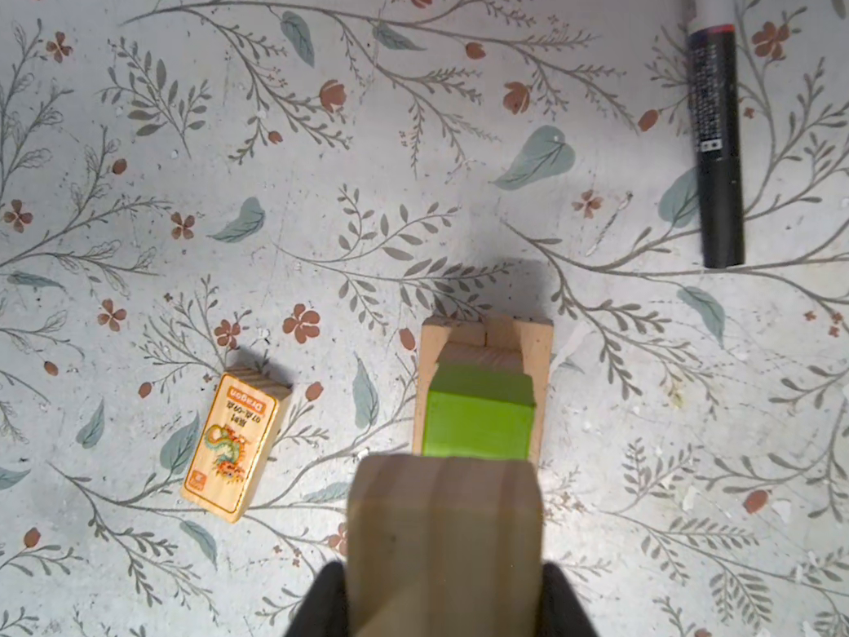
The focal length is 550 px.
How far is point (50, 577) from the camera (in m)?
0.278
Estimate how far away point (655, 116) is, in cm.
21.6
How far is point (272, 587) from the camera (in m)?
0.261
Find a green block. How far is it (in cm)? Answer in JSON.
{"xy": [480, 409], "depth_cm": 14.7}
